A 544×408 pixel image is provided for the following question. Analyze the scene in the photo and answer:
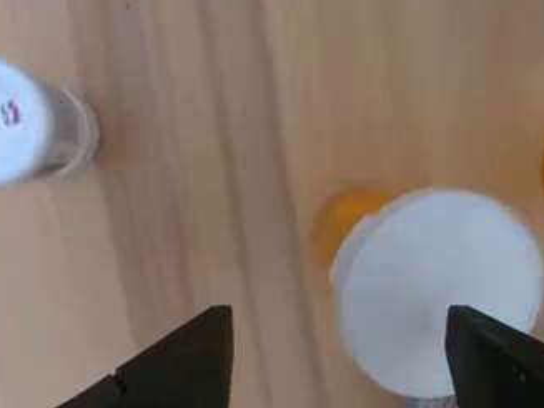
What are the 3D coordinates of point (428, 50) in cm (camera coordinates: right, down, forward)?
(5.0, -4.9, 17.3)

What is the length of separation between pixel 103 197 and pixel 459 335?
158 millimetres

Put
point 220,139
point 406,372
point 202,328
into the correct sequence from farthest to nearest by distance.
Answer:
point 220,139 > point 406,372 > point 202,328

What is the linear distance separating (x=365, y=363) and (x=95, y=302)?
14.2 cm

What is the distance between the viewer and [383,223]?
0.107m

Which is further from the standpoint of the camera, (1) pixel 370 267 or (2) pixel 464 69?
(2) pixel 464 69

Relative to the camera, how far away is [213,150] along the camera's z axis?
0.215m

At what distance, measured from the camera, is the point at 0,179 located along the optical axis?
14.8 cm

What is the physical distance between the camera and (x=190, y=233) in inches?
8.58

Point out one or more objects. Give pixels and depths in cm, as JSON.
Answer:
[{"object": "orange bottle", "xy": [435, 283], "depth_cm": 11.0}]

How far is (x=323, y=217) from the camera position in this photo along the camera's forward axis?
0.576ft

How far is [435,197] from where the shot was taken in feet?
0.354

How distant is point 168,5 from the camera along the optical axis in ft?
0.687

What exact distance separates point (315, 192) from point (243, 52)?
71 mm

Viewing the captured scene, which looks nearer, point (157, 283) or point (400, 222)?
point (400, 222)

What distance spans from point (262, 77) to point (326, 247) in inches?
3.24

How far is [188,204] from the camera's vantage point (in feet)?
0.711

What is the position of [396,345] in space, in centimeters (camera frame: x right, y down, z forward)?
(2.6, 3.0, 11.0)
